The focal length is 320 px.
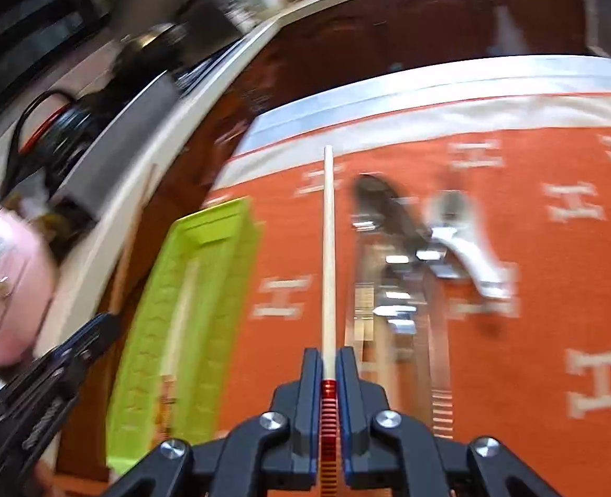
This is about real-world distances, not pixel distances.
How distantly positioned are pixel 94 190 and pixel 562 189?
0.601m

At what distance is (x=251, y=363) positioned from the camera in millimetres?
264

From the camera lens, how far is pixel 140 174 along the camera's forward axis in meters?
0.453

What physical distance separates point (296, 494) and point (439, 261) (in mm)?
202

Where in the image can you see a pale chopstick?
(328,247)

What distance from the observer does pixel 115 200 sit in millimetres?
449

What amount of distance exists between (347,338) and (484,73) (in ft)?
1.349

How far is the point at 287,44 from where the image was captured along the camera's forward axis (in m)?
0.994

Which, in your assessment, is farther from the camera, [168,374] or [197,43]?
[197,43]

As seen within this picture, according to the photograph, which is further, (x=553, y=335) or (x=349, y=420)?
(x=553, y=335)

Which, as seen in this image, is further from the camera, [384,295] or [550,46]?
[550,46]

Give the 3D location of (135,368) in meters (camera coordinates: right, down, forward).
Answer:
(-0.183, 0.122, 0.290)

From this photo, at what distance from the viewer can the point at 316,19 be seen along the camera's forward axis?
2.955 feet

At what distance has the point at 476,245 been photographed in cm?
21.1

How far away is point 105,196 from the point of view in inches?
17.60

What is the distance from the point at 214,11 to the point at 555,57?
0.974 meters

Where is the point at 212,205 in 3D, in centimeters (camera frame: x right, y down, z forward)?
(-13.7, -6.3, 45.7)

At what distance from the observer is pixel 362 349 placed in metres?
0.222

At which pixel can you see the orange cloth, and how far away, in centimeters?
(561, 309), 16.3 centimeters
